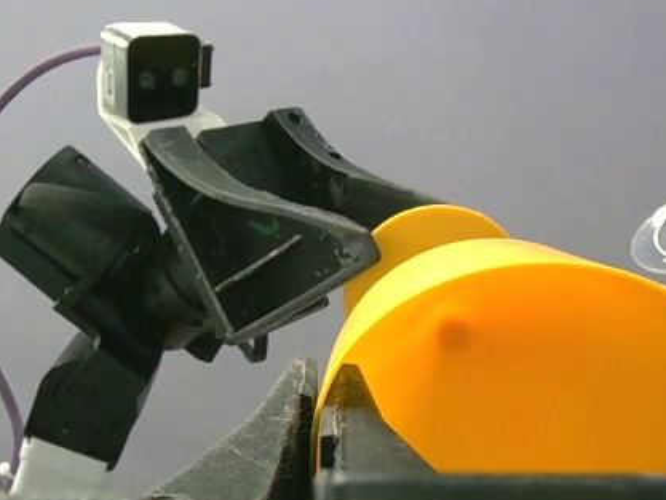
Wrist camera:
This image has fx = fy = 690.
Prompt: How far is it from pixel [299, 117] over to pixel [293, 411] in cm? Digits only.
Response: 27.3

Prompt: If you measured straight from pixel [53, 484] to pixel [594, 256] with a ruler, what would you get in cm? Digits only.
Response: 61.0

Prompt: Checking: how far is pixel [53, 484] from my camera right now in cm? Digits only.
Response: 40.2

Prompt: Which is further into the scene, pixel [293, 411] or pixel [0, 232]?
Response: pixel [0, 232]

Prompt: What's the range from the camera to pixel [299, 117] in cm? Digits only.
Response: 36.3

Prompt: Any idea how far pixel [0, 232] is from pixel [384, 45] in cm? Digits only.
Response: 44.0

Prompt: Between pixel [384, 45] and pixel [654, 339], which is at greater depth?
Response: pixel [384, 45]

